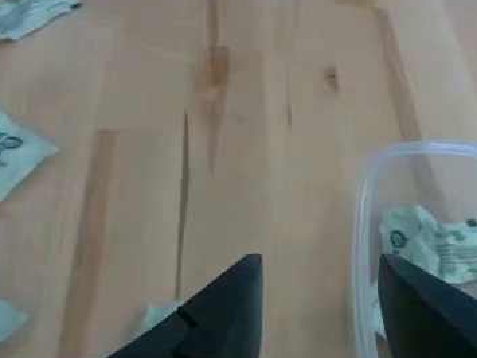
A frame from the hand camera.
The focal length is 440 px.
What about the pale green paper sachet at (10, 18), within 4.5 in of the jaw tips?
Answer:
No.
